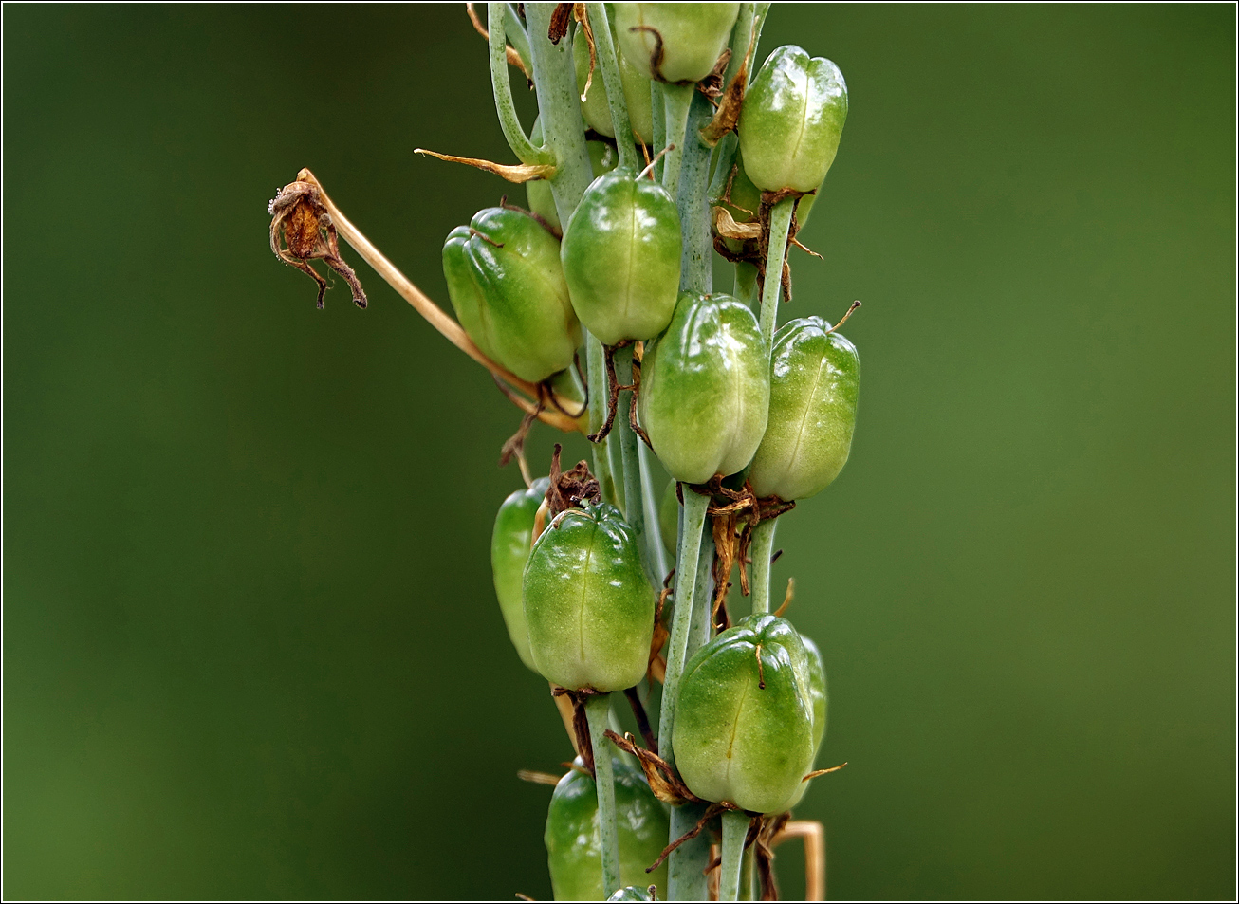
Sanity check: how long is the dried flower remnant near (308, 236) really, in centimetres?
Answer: 1.3 centimetres
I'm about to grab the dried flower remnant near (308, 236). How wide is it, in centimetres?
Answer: 0.6 centimetres
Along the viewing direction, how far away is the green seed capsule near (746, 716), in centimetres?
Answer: 10.9 centimetres
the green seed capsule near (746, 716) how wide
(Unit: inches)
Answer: 0.4 inches
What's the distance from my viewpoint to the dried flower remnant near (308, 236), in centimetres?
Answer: 13.0 centimetres
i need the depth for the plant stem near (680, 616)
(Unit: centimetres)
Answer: 11.4 centimetres
